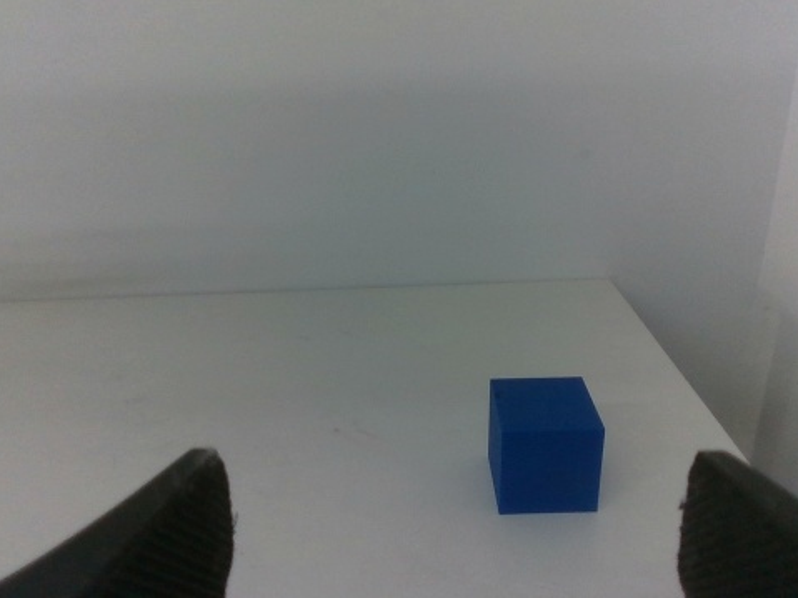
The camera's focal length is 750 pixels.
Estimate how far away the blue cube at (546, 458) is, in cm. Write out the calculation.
Physical size ≈ 6.8 cm
Edge pixels: (544, 378), (548, 513)
Size in pixels = sqrt((548 - 544)^2 + (513 - 378)^2) = 135 px
Depth = focal length * physical size / size in pixels = 750 * 6.8 / 135 = 37.8 cm
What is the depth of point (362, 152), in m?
0.617
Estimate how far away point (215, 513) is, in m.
0.110
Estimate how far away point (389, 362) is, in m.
0.536
